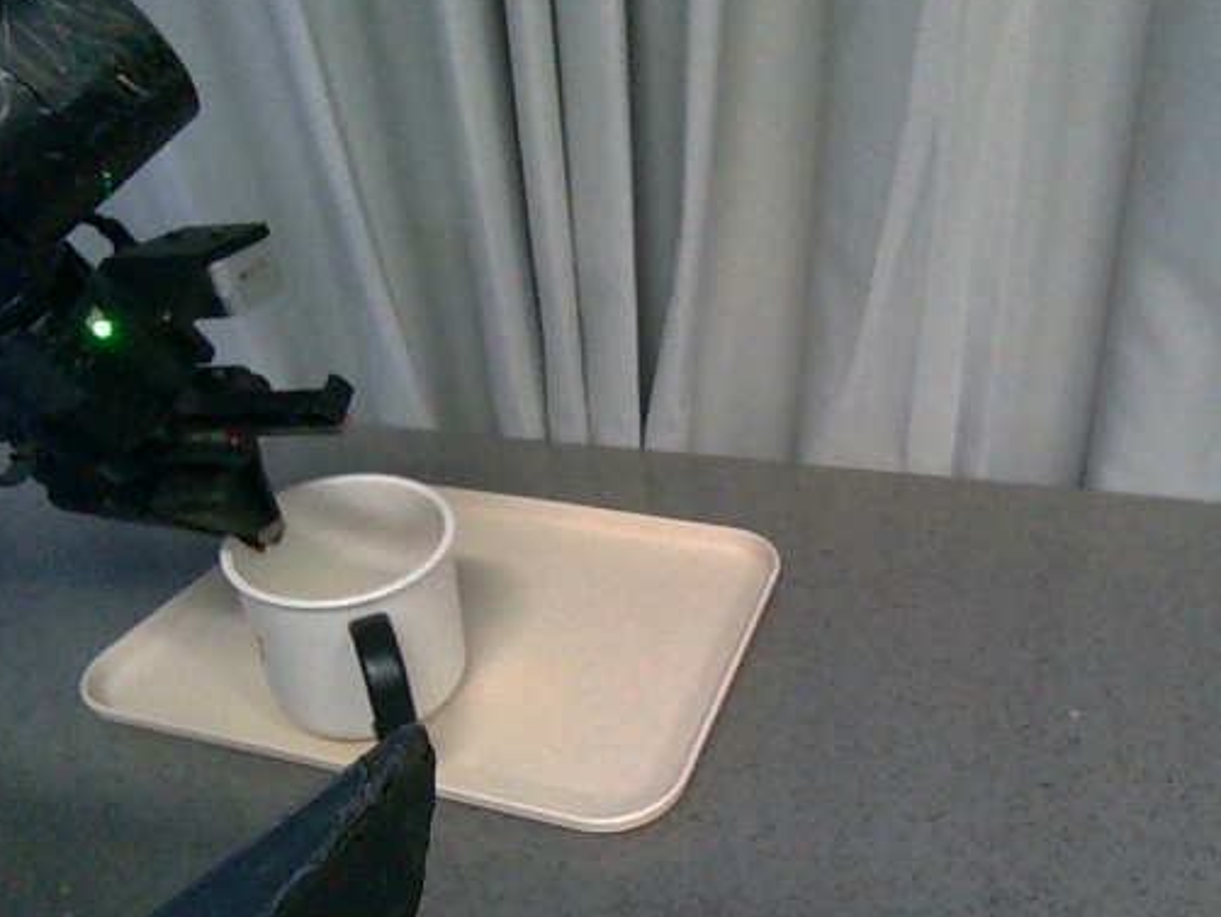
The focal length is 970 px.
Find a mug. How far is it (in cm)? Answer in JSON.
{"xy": [385, 621], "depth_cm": 38.9}
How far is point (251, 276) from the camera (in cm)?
35.7
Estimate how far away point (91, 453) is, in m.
0.352
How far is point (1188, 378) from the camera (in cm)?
55.9
